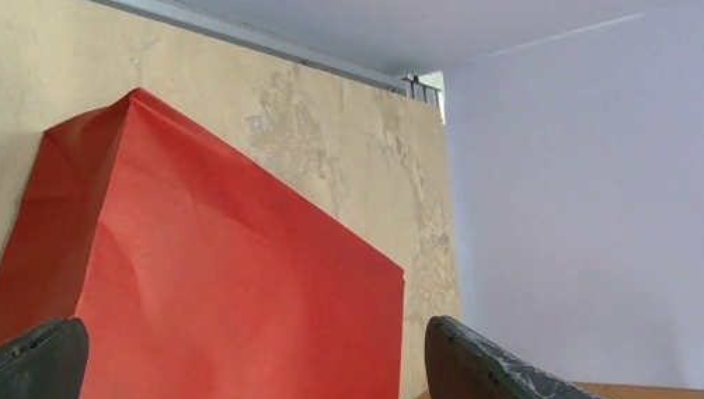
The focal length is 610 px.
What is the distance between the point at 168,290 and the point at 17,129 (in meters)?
0.12

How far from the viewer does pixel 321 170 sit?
497 mm

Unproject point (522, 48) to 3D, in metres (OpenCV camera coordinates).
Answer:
(0.182, -0.163, 0.690)

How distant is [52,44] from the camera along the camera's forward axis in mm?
307

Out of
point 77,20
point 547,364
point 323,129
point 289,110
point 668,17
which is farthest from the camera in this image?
point 547,364

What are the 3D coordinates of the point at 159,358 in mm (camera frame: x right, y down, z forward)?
(-78, 64, 233)

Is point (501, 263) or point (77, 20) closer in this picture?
point (77, 20)

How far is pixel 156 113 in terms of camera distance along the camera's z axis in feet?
0.85

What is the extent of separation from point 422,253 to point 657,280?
0.22 meters

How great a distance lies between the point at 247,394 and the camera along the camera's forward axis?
10.65 inches

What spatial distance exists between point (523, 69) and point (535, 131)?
6.9 centimetres

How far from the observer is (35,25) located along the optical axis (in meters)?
0.30

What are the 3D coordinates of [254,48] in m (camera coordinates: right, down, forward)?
(-0.079, -0.119, 0.481)

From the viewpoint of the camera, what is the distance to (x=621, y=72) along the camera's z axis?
63.3cm

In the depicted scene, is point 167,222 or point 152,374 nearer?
point 152,374

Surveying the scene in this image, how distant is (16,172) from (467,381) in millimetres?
253

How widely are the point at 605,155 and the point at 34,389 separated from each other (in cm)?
62.0

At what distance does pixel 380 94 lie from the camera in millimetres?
595

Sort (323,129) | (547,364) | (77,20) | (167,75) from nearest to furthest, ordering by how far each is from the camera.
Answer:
(77,20), (167,75), (323,129), (547,364)

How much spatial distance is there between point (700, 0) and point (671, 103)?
93mm

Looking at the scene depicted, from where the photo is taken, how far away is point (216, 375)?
25.7 centimetres

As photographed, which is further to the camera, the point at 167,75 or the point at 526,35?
the point at 526,35

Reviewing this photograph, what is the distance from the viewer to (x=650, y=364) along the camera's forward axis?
60.7 centimetres
